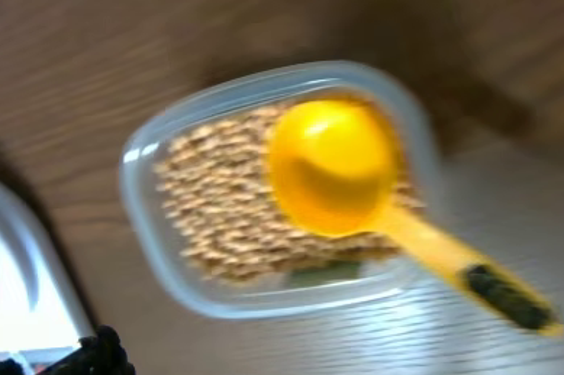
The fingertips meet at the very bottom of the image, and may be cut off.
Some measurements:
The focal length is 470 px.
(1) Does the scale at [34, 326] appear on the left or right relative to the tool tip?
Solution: left
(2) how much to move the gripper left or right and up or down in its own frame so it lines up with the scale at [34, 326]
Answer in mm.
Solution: 254 left, 187 down
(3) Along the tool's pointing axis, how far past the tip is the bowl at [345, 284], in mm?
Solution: 129
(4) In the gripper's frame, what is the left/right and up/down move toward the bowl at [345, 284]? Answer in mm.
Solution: 1 left, 75 down
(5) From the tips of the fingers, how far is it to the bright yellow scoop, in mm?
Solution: 144
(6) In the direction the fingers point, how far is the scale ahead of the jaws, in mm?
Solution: 223
